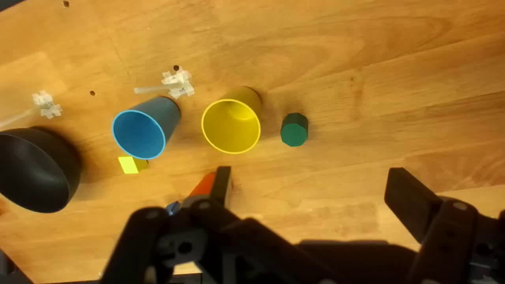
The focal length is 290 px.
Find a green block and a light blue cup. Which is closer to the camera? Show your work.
Green block: pixel (295, 122), depth ≈ 40.4 cm
Light blue cup: pixel (144, 124), depth ≈ 46.4 cm
Comparison: 40.4 < 46.4
Closer: green block
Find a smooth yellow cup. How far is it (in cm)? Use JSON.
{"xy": [230, 117], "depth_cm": 44.3}
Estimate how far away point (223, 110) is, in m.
0.43
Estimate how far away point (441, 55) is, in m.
0.36
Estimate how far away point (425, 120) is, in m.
0.41
